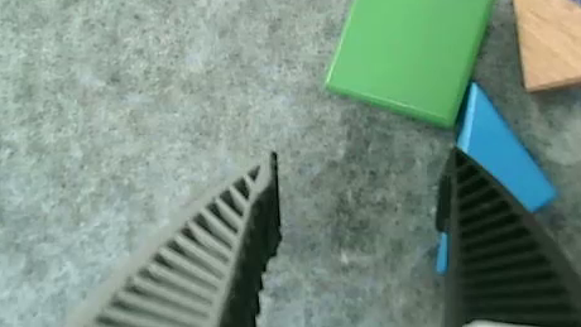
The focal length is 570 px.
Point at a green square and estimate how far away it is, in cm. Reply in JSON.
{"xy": [412, 34], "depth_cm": 13.6}
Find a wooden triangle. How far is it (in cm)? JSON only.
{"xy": [572, 47], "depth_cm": 12.6}
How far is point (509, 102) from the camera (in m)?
0.139
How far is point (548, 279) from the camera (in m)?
0.089
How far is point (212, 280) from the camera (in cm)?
9.0
